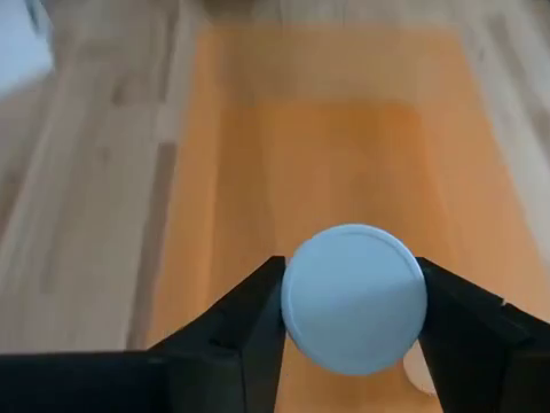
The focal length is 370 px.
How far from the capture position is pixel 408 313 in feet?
0.278

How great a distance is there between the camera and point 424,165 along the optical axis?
0.917ft

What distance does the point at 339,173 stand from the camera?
0.278 metres

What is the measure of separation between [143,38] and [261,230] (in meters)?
0.229

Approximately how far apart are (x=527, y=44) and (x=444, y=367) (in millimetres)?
405

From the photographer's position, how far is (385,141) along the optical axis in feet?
0.960

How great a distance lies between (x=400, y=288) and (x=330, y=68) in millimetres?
235

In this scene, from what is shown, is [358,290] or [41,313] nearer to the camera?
[358,290]

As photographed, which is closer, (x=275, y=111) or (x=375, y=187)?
(x=375, y=187)

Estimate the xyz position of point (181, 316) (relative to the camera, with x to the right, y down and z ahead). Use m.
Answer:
(-0.055, 0.066, 0.231)

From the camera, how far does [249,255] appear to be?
0.249 metres

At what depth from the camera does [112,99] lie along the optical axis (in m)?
0.320

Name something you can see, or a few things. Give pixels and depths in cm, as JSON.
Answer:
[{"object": "white pill bottle", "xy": [354, 299], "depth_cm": 8.7}]

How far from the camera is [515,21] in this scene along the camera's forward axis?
369 millimetres

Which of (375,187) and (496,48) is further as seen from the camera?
(496,48)

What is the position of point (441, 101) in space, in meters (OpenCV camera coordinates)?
(0.144, -0.091, 0.307)

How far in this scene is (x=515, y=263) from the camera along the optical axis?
238 mm

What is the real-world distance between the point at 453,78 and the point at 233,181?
0.641 feet
